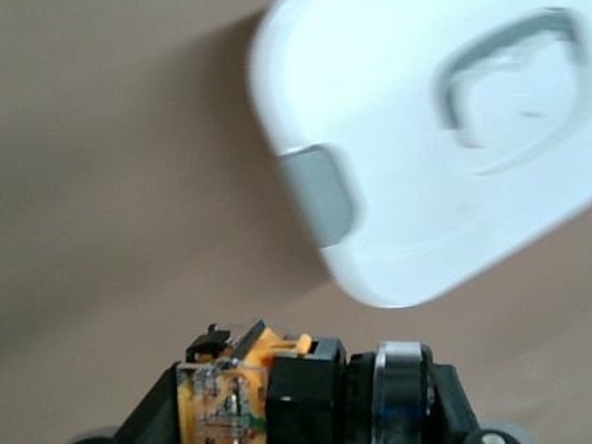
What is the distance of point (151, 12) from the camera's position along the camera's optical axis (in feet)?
1.330

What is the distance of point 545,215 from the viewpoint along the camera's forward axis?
0.392 metres

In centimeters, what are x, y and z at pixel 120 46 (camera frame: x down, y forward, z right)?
(-13.4, 40.7, -13.3)

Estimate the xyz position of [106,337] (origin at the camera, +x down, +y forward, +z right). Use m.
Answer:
(0.099, 0.479, -0.162)

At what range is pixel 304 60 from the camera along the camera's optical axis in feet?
0.975

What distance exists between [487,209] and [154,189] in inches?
10.56

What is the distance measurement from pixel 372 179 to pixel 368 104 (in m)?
0.048

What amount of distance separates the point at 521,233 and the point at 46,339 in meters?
0.396

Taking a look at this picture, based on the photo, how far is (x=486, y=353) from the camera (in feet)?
2.079

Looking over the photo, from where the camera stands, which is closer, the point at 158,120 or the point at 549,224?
the point at 549,224

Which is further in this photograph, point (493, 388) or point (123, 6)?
point (493, 388)

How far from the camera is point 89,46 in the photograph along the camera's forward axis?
1.316 ft

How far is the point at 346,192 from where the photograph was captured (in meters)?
0.330

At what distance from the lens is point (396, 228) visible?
13.79 inches

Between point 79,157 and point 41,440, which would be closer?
point 79,157

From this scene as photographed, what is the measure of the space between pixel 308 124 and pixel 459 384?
0.205 m

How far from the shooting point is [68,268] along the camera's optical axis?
45.1cm

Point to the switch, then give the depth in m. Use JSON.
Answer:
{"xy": [301, 420], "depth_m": 0.130}
